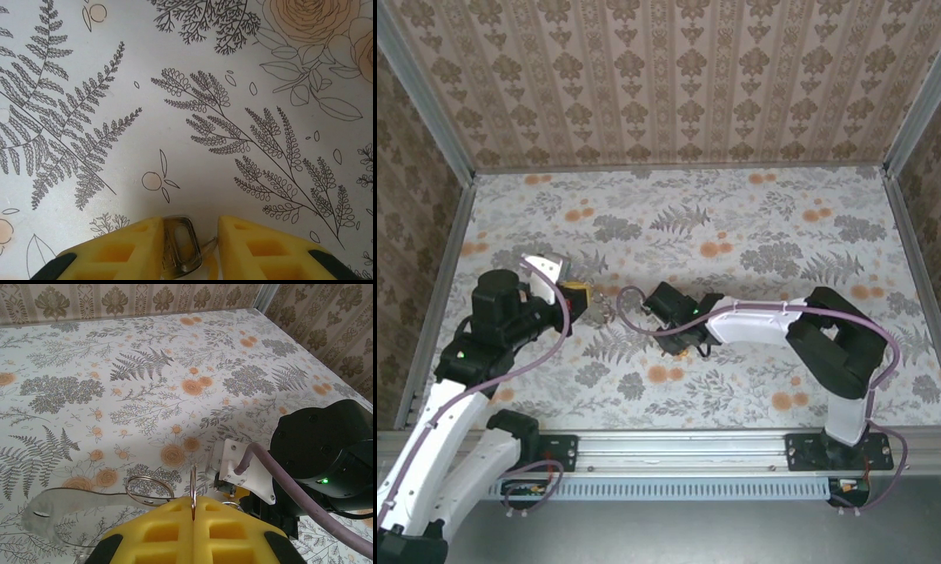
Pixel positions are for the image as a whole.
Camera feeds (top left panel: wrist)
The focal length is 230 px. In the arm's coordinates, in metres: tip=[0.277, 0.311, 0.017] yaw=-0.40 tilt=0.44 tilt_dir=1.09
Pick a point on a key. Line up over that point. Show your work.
Key: pixel (177, 250)
Where the gripper would land: (190, 223)
Offset right in the image ≈ -0.006 m
Offset up in the image ≈ -0.011 m
Image right, in the arm's axes = (cos(yaw), sin(yaw)) = (cos(-0.40), sin(-0.40)) = (0.921, -0.389)
Image up, in the arm's axes = (-sin(yaw), cos(yaw)) = (0.389, 0.921)
Move = offset right · image right + offset up · image up = -0.006 · (0.921, -0.389) + (-0.011) · (0.389, 0.921) = (-0.010, -0.008) m
Target = tip + move = (0.277, 0.311) + (-0.010, -0.008) = (0.267, 0.303) m
Distance to move = √((-0.010)² + (-0.008)²) = 0.013 m
Lined up before the move (within 0.02 m)? 0.013 < 0.02, so yes
